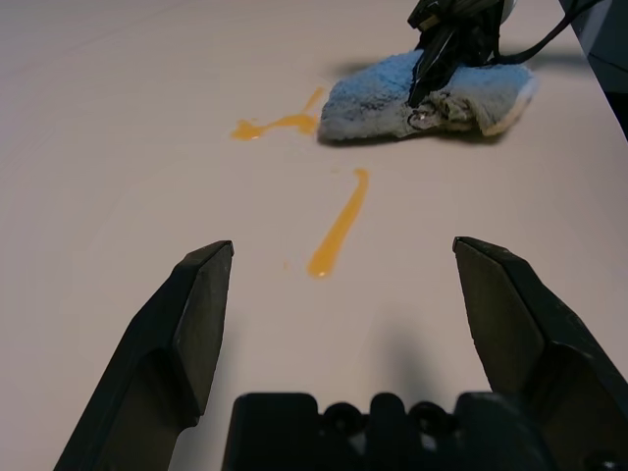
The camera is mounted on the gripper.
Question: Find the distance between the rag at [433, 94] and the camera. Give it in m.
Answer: 0.299

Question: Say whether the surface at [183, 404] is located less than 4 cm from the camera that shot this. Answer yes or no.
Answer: No

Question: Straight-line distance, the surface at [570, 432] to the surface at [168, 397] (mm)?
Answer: 81

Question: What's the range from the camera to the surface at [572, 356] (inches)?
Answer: 3.0

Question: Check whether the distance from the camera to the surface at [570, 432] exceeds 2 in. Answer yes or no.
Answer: Yes

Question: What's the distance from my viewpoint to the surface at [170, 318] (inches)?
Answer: 3.1

